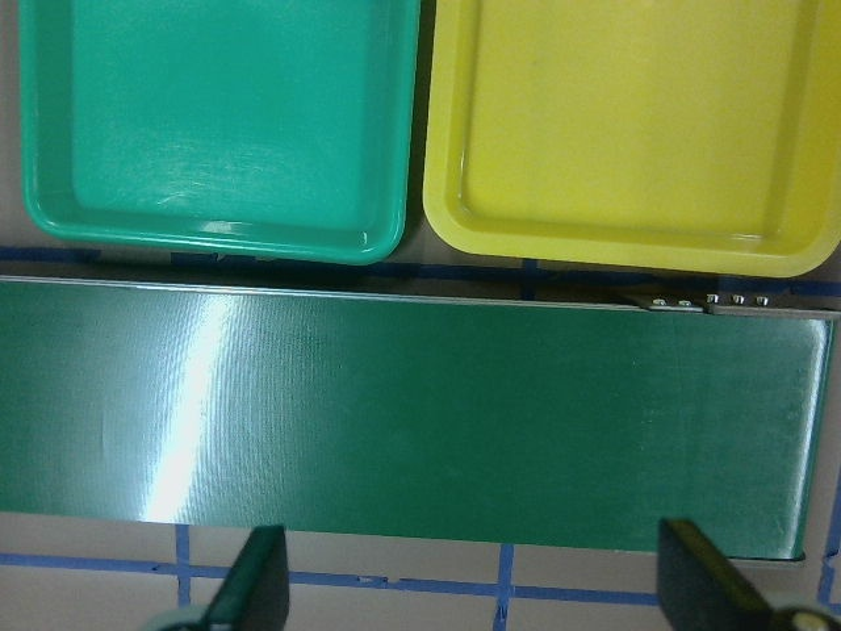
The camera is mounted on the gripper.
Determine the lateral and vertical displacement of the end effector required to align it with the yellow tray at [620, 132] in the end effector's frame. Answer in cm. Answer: It's 11.6 cm right and 15.0 cm up.
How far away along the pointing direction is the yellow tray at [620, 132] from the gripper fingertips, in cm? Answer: Roughly 25.7 cm ahead of the tips.
